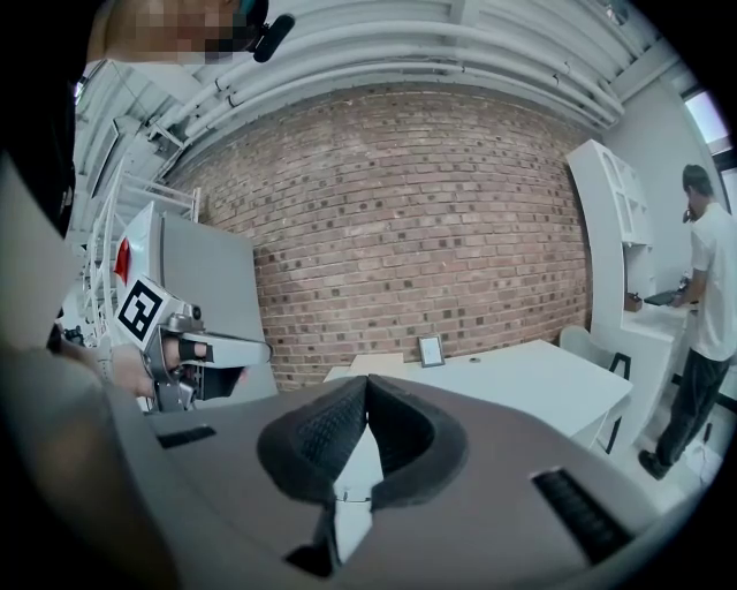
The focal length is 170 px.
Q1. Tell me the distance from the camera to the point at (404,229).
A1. 81.4 cm

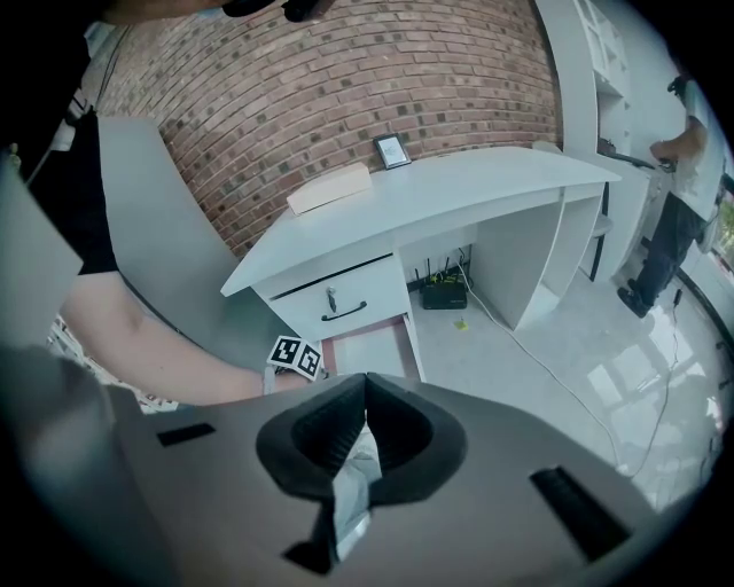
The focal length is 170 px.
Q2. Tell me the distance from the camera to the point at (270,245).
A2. 36.0 cm

